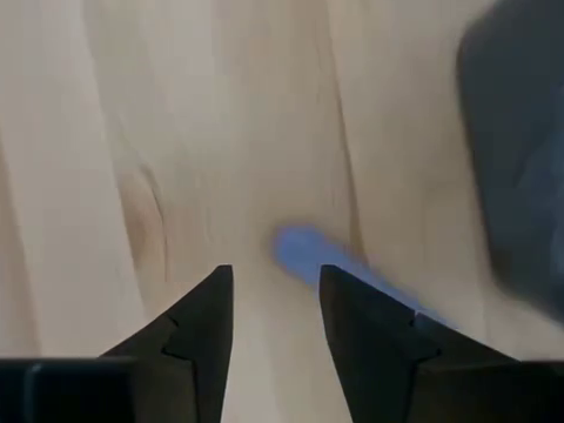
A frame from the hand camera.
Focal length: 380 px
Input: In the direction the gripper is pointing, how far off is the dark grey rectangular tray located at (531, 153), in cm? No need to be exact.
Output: 5 cm.
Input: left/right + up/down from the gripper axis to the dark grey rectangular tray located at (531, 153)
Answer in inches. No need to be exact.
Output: Right by 4 in; up by 1 in.
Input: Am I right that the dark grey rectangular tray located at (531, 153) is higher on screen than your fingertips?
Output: Yes.
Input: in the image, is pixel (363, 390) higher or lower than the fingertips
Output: Lower.
